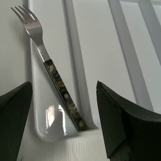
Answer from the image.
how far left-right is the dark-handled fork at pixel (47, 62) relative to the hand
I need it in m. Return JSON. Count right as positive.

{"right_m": -0.028}

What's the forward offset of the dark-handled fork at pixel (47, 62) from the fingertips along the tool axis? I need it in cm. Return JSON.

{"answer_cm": 6.7}

